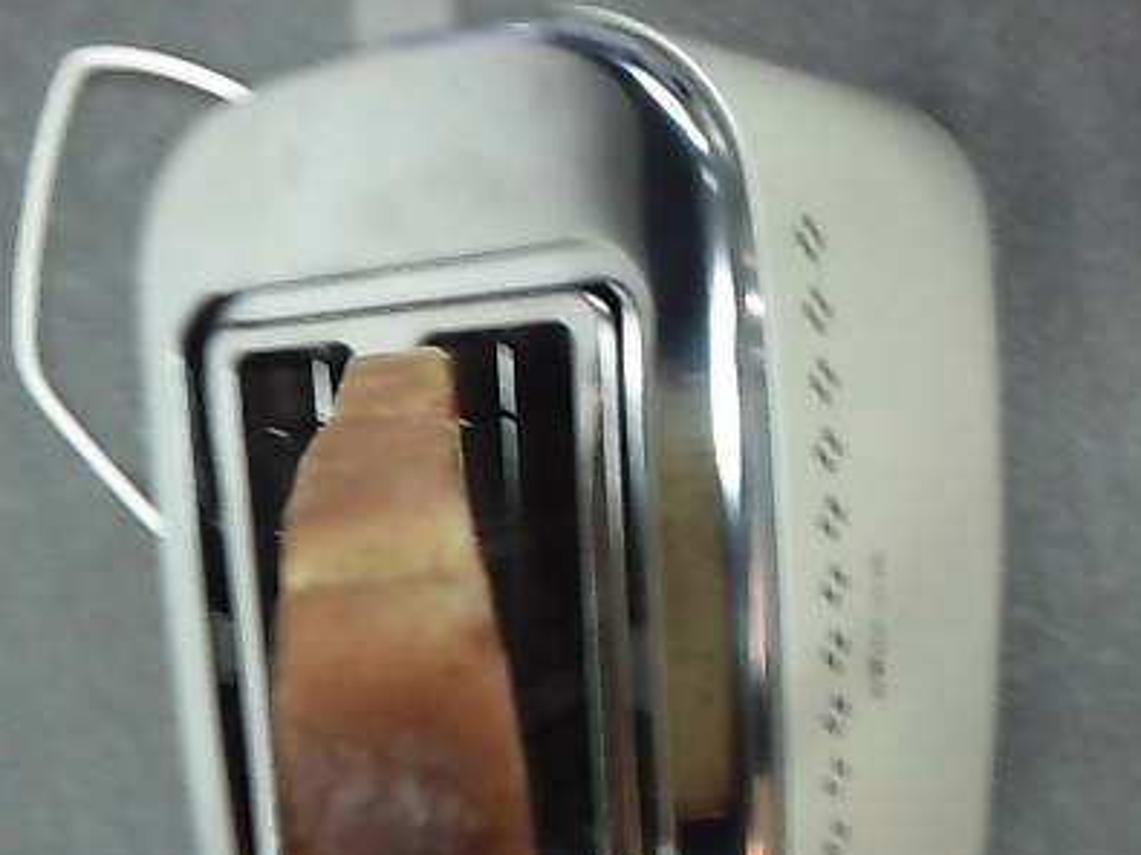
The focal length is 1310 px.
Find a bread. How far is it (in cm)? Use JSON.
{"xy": [391, 709], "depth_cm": 8.6}
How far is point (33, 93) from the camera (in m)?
0.564
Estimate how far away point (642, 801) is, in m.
0.249
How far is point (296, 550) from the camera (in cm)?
10.2
